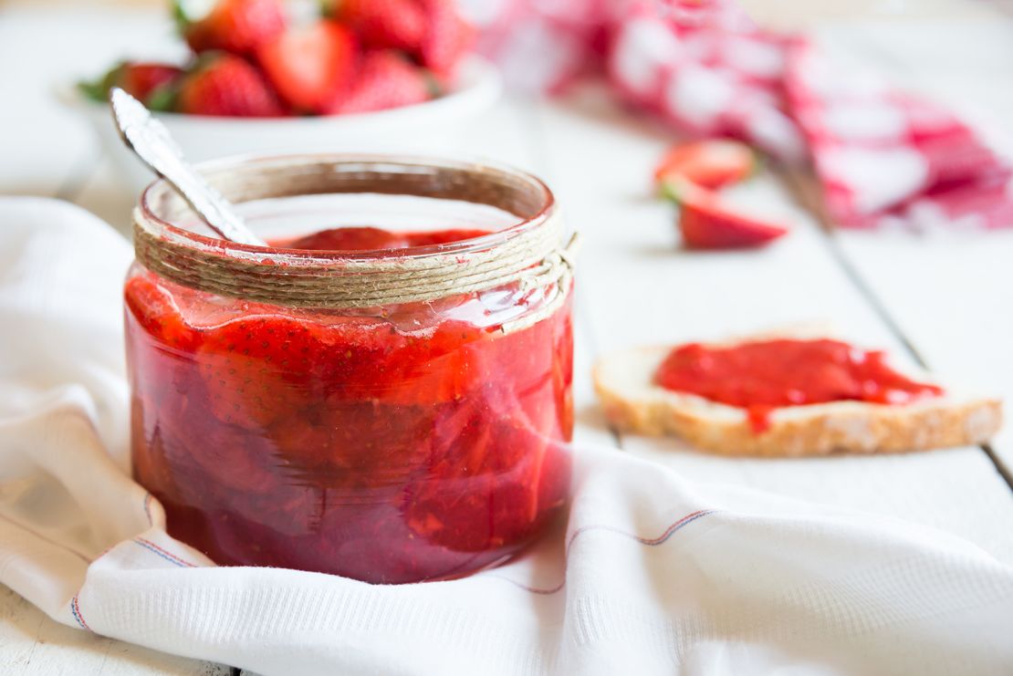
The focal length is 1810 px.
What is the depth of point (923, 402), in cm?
47.2
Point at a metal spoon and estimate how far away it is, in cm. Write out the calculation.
Location: (176, 168)
Endpoints: (109, 93), (257, 245)
Size in pixels = sqrt((257 - 109)^2 + (245 - 93)^2) = 212 px
Real size: about 4.6 cm
Depth = focal length * real size / size in pixels = 1810 * 4.6 / 212 = 39.3 cm
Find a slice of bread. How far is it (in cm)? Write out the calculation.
Location: (791, 421)
Endpoints: (600, 397), (992, 433)
Size in pixels = sqrt((992 - 600)^2 + (433 - 397)^2) = 394 px
Real size: about 10.2 cm
Depth = focal length * real size / size in pixels = 1810 * 10.2 / 394 = 46.9 cm
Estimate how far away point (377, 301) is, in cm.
36.3
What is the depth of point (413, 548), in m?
0.382
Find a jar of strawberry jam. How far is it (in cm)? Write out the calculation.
Location: (356, 366)
Endpoints: (128, 362), (571, 366)
Size in pixels = sqrt((571 - 128)^2 + (366 - 362)^2) = 443 px
Real size: about 9.2 cm
Depth = focal length * real size / size in pixels = 1810 * 9.2 / 443 = 37.6 cm
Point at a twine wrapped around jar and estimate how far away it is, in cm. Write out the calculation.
Location: (368, 267)
Endpoints: (134, 237), (574, 240)
Size in pixels = sqrt((574 - 134)^2 + (240 - 237)^2) = 440 px
Real size: about 9.1 cm
Depth = focal length * real size / size in pixels = 1810 * 9.1 / 440 = 37.4 cm
